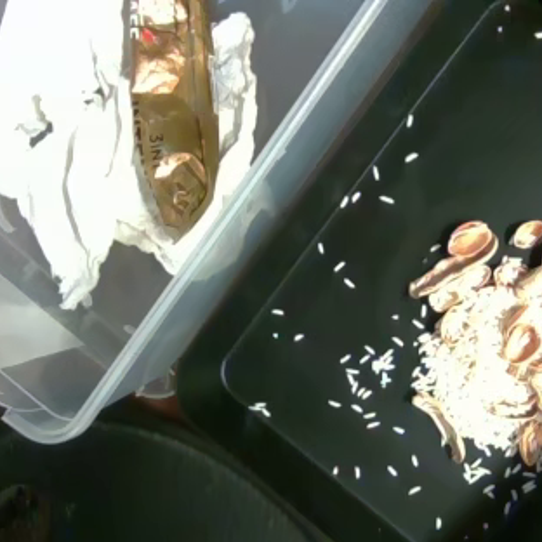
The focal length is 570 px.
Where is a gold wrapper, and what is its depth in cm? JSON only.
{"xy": [164, 105], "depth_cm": 27.1}
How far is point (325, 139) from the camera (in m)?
0.27
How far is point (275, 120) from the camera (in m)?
0.29
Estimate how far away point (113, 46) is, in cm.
27.8
